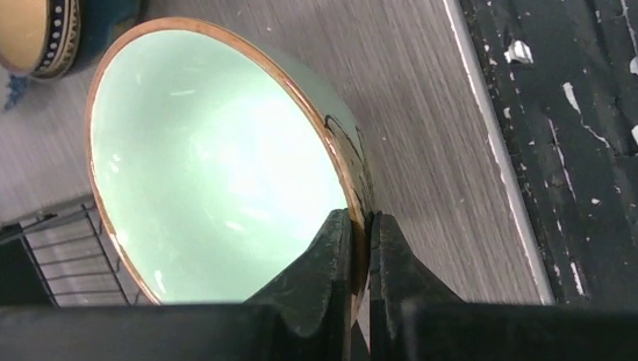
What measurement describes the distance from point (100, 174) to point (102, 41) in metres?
0.137

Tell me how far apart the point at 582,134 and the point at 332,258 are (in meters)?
0.158

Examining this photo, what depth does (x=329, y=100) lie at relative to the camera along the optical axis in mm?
144

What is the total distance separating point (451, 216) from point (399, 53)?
0.294ft

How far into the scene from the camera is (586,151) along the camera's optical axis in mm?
209

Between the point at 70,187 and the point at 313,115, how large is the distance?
0.432 meters

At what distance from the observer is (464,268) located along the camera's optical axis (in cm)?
27.0

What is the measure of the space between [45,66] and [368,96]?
0.186m

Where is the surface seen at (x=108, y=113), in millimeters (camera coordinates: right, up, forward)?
(-74, 24, 185)

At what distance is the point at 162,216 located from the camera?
0.207 meters

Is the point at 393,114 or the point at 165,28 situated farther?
the point at 393,114

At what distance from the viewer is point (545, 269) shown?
0.793 feet

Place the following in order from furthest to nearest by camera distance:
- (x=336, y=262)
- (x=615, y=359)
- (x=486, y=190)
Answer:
(x=486, y=190), (x=336, y=262), (x=615, y=359)

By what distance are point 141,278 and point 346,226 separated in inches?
4.46

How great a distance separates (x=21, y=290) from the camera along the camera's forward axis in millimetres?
556

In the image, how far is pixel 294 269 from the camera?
95mm

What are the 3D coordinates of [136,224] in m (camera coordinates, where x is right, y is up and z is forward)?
(-0.071, -0.017, 0.205)

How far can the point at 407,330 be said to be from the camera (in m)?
0.036

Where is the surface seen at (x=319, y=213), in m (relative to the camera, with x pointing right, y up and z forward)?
(0.001, -0.012, 0.190)

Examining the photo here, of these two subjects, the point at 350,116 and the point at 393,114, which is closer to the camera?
the point at 350,116

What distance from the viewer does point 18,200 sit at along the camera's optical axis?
57.7 centimetres

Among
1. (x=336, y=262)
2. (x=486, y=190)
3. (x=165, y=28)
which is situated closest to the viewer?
(x=336, y=262)

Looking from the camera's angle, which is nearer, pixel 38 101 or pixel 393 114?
pixel 393 114
